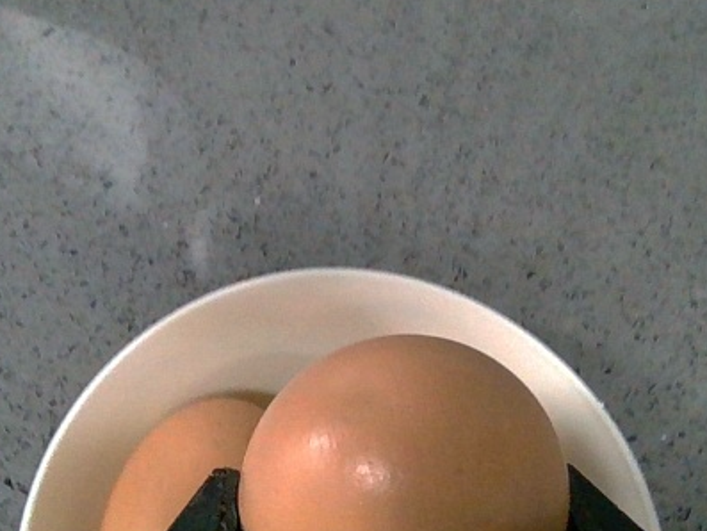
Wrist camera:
### Which is further off, the surface at column 365, row 163 or the round white bowl at column 282, row 296? Tell me briefly. Don't guess: give "NOT_FOUND" if it isn't shown.
The surface at column 365, row 163, I'd say.

### depth from camera for the egg at column 403, row 492
Tell me briefly. Don't guess: give "NOT_FOUND" if it isn't shown.
77 millimetres, roughly.

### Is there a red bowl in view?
No.

